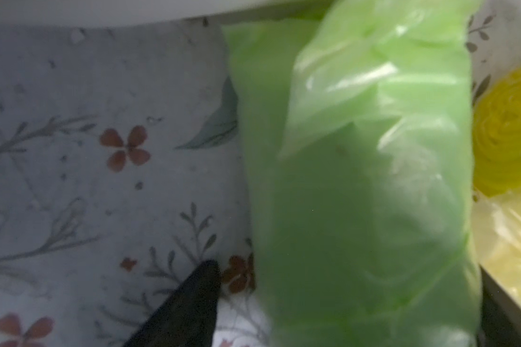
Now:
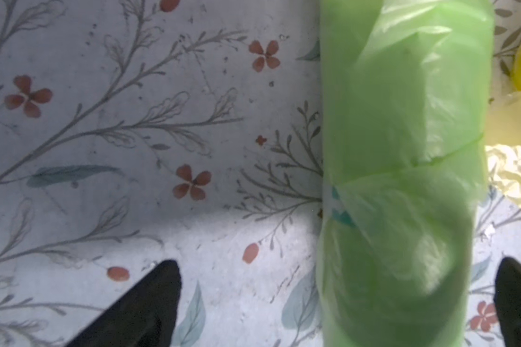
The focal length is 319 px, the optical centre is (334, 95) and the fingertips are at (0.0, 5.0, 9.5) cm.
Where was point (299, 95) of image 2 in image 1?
[183, 196]
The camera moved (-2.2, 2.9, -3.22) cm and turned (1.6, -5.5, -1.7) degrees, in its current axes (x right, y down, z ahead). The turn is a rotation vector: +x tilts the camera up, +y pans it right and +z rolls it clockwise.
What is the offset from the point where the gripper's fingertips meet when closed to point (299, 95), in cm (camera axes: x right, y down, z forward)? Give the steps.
Same point in image 1: (183, 196)
Lens distortion: small
Without the rotation = (183, 196) rotated by (-1.6, 5.5, 1.7) degrees = (215, 198)
Shift in y = 198 - 95 = 103 px
Pixels from centre = 198 - 95 = 103 px
Depth = (focal length × move down - pixels from centre × move ahead) / shift = (319 × 2.9 - 103 × (-3.22)) / 103 = (925.1 - (-331.66)) / 103 = 1256.76 / 103 = 12.2 cm
Right of the camera = (x - centre x) × depth / focal length = (299 - 334) × 12.2 / 319 = -1.3 cm
Down from the camera = (y - centre y) × depth / focal length = (95 - 95) × 12.2 / 319 = 0.0 cm
From the fingertips = (right, down, depth) - fingertips = (-1.3, 0.0, 12.2) - (0.0, 5.0, 9.5) = (-1.3, -5.0, 2.7) cm
Would closing now pinch that exact spot? no
